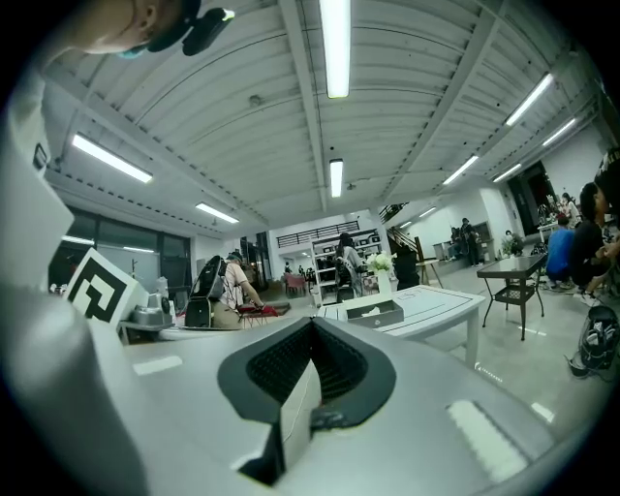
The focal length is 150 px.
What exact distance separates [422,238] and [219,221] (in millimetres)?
6123

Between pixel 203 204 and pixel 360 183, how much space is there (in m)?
3.348

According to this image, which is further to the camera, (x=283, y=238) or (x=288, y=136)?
(x=283, y=238)

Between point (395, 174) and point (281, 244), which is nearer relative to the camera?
point (395, 174)

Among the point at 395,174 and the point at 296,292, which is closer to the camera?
the point at 395,174

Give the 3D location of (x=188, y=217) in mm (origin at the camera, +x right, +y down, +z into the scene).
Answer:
(-3240, -748, 3093)

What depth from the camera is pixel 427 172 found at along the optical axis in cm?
273.9

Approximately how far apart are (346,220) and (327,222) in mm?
537

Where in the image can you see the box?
[375, 313]

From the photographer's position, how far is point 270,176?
2.526m

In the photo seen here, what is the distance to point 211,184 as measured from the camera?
2.219 metres

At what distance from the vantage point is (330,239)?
3909 mm

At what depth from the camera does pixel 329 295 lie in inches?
156.50

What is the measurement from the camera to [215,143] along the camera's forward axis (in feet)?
4.908

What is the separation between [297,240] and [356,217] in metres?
1.834

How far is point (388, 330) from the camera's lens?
1.550 ft

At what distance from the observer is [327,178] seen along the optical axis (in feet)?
9.212

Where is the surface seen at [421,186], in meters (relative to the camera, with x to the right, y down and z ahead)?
(3.123, -1.716, 3.455)
